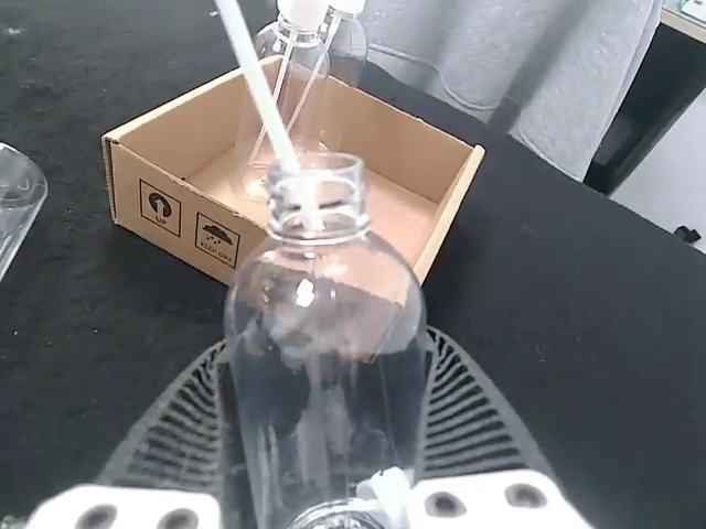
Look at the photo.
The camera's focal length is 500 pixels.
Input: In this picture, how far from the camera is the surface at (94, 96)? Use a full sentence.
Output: In camera coordinates, the surface at (94, 96) has a depth of 328mm.
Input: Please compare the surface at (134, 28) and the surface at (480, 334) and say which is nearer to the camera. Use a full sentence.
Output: Weighing the surface at (134, 28) against the surface at (480, 334) for camera distance, the nearer is the surface at (480, 334).
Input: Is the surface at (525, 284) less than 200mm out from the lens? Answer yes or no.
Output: no
